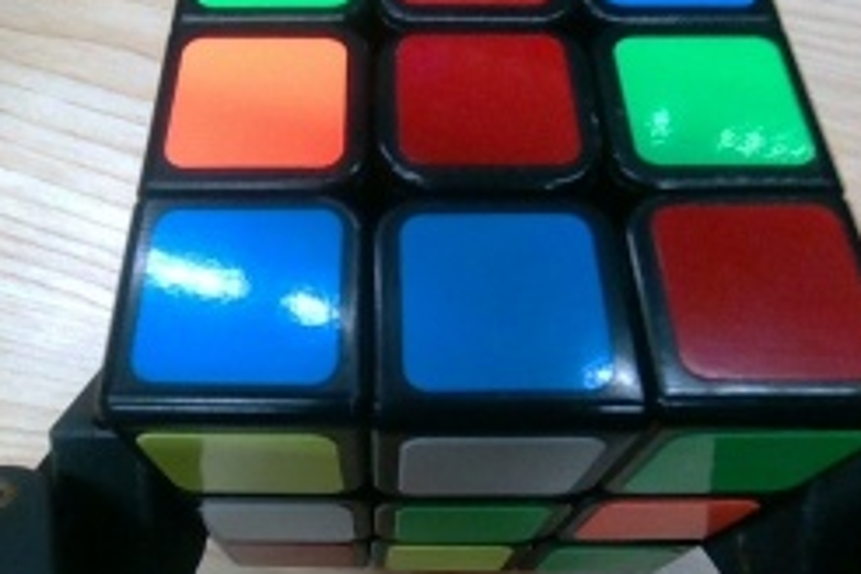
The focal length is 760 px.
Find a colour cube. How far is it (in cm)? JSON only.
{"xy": [505, 344], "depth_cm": 5.3}
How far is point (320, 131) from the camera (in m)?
0.062
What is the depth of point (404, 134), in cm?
6.1
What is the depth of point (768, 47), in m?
0.064
